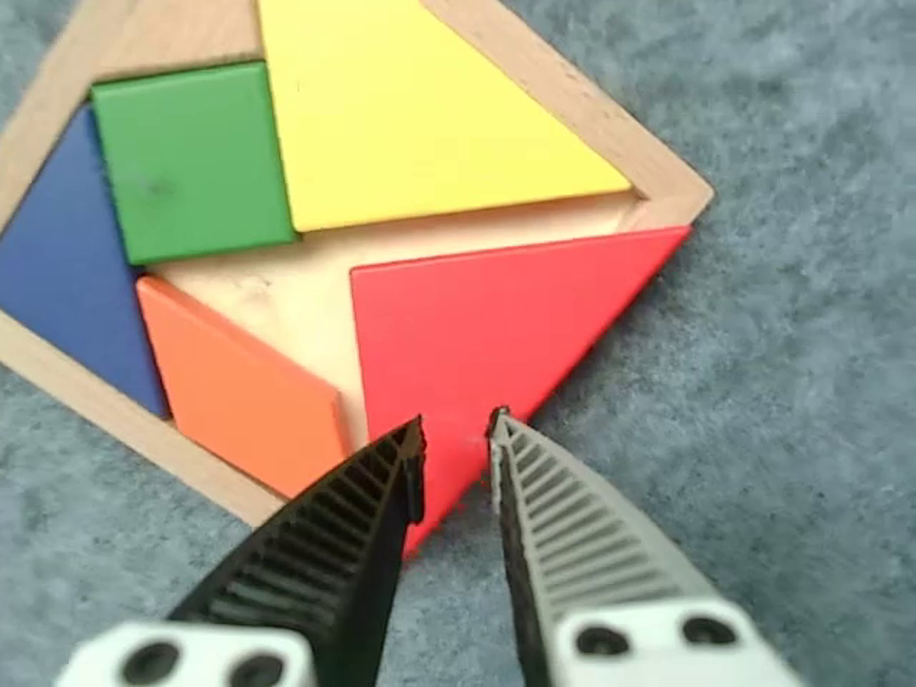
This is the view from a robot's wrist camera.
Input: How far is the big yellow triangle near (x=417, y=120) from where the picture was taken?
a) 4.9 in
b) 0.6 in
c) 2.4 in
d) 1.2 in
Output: a)
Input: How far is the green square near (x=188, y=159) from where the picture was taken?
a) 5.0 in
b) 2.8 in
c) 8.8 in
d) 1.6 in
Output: a)
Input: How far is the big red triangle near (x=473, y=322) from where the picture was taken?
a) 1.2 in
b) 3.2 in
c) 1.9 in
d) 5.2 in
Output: d)
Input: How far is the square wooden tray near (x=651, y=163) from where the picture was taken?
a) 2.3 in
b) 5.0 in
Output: b)
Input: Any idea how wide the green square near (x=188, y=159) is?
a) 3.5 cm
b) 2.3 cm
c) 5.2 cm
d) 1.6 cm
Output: a)
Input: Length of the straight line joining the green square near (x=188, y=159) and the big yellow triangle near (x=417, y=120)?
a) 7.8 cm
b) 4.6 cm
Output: b)
